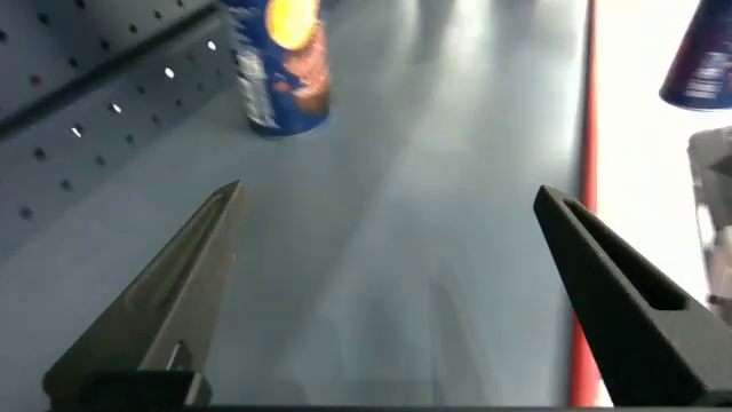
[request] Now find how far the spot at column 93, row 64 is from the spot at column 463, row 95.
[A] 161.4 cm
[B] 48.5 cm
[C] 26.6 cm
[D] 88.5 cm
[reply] [C]
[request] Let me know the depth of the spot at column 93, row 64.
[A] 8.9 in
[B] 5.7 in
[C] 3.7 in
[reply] [A]
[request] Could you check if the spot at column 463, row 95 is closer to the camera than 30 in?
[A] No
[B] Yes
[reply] [B]
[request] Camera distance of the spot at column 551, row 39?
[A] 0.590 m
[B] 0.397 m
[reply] [B]
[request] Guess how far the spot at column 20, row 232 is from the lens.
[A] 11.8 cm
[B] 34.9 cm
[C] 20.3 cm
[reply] [C]
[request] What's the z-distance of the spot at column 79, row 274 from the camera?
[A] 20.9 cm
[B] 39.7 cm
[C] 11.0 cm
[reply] [A]
